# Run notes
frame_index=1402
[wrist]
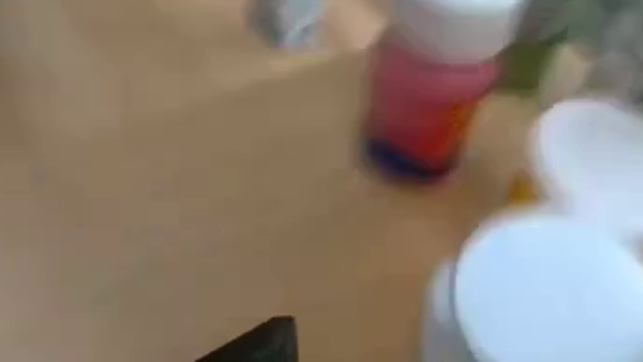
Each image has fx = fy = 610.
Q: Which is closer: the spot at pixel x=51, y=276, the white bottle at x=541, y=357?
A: The white bottle at x=541, y=357
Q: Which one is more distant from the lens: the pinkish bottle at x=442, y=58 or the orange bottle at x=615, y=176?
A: The pinkish bottle
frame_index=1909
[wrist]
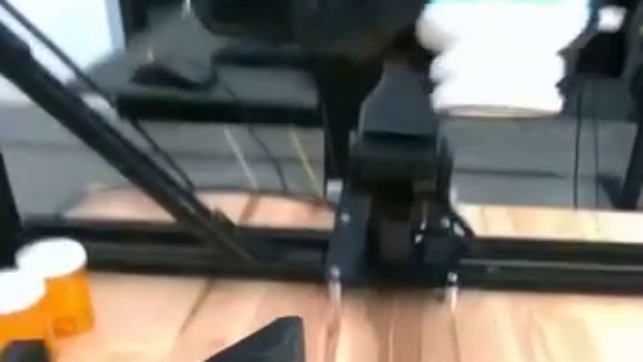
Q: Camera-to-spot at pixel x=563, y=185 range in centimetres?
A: 249.9 cm
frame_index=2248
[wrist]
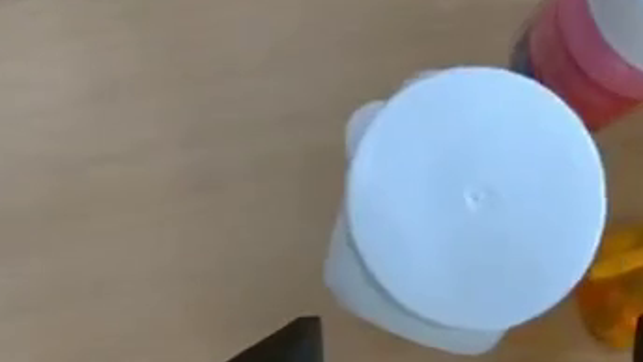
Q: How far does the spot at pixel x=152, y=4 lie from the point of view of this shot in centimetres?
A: 18.0 cm
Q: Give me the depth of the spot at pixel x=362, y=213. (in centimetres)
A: 8.9 cm
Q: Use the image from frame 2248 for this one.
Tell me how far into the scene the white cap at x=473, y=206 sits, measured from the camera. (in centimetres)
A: 8.8 cm
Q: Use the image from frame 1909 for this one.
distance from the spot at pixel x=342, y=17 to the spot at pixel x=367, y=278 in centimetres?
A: 34.5 cm
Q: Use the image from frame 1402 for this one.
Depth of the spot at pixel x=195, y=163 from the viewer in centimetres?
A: 21.5 cm
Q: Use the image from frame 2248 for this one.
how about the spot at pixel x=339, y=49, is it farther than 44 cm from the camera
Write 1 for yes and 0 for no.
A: 0
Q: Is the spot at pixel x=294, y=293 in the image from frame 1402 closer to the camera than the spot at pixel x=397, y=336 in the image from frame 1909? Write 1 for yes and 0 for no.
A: 1
